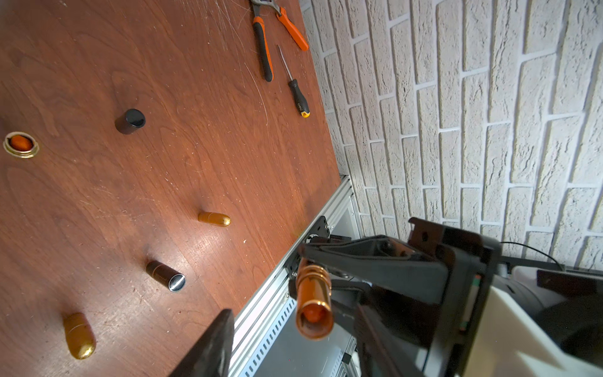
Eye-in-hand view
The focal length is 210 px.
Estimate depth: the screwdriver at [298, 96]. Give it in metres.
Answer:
0.52
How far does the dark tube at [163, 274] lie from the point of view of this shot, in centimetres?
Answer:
26
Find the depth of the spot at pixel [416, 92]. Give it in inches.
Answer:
21
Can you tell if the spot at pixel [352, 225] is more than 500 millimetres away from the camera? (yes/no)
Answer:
Yes.
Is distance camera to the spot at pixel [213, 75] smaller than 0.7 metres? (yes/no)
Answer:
Yes.
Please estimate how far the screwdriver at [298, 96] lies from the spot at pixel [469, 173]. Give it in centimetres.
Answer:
49
